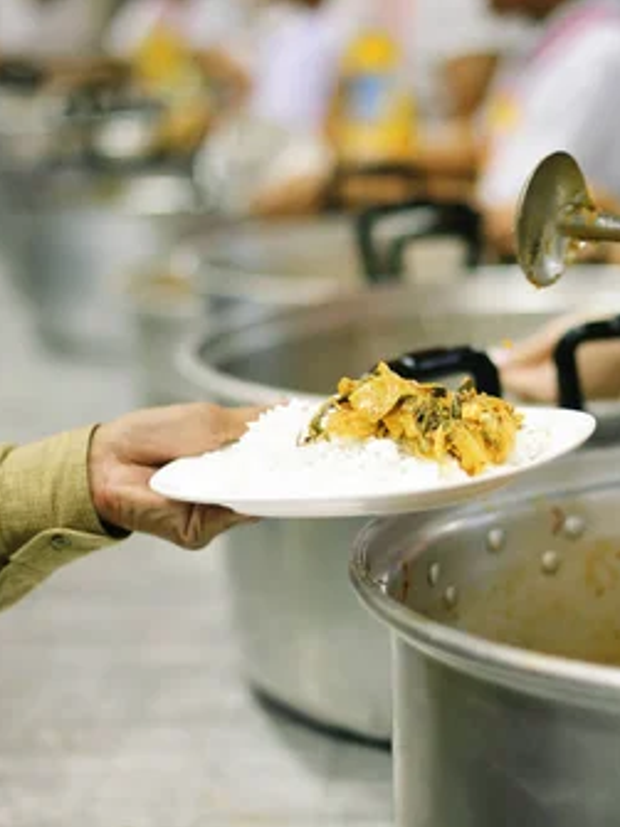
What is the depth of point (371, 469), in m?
0.941
